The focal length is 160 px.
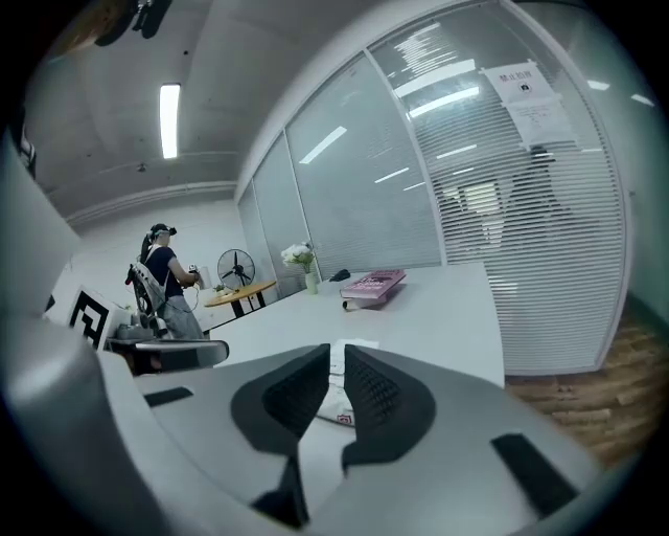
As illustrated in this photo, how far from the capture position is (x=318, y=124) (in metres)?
1.069

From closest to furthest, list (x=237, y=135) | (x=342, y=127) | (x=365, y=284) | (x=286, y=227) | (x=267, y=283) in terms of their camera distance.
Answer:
1. (x=365, y=284)
2. (x=342, y=127)
3. (x=286, y=227)
4. (x=267, y=283)
5. (x=237, y=135)

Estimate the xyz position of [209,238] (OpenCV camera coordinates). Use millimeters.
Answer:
(-2609, -607, 2697)

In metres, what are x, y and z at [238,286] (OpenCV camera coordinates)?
(-1.939, 0.367, 2.823)

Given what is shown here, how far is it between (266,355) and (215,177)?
13.039 feet

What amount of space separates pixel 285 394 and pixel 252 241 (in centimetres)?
323.1

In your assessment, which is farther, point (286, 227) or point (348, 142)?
point (286, 227)

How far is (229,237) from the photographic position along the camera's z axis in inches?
115.82

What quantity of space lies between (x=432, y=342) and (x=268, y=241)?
7.917ft

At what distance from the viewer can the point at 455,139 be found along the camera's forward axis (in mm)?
546

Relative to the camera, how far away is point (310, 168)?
1.271 m

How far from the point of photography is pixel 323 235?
4.552 feet

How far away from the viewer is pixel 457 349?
0.236 metres

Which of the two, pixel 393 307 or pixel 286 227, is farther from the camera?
pixel 286 227

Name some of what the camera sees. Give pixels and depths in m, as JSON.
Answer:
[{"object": "pack", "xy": [336, 406], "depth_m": 0.163}]

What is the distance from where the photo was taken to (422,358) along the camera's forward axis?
24.9 centimetres

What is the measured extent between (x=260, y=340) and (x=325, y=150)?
1.365 m

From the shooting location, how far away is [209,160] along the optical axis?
2480 mm
